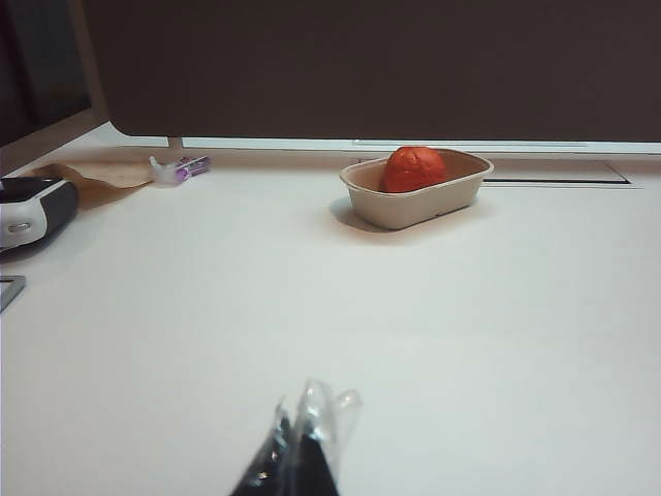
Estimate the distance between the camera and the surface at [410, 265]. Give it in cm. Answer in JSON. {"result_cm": 45.8}
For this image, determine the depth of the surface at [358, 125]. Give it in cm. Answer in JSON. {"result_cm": 75.1}
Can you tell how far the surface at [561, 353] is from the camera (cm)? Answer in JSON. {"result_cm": 34.5}
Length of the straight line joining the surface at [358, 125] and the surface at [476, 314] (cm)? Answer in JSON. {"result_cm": 45.0}
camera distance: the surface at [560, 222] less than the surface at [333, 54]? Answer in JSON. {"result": true}
